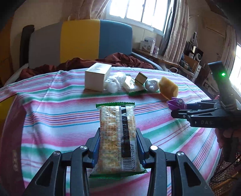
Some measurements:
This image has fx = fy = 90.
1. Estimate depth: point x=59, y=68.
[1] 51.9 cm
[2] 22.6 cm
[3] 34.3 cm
[3]
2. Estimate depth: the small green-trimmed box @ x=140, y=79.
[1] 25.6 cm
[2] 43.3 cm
[1]
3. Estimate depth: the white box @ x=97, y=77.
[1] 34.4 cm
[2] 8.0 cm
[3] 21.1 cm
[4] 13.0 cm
[3]
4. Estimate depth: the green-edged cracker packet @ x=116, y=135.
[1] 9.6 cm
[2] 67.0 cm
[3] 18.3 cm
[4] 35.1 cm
[1]
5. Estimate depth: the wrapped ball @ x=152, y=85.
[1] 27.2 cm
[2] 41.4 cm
[1]
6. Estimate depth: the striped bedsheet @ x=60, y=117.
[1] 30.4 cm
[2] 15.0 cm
[2]
